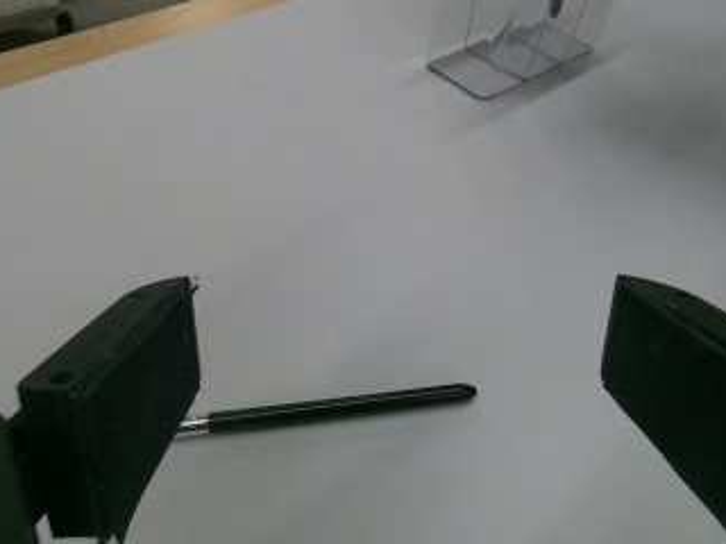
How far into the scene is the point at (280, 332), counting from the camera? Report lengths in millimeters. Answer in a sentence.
The camera sees the point at (280, 332) at a depth of 212 mm.
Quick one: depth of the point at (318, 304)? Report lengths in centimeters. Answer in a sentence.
The point at (318, 304) appears at a camera distance of 22.1 cm.
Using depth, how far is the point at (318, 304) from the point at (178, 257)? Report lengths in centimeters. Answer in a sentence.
The point at (178, 257) lies at a distance from the point at (318, 304) of about 7.4 cm.
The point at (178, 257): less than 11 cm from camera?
no
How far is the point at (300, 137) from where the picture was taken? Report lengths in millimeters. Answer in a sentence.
The distance between the lens and the point at (300, 137) is 297 mm.
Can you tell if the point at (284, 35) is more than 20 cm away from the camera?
yes
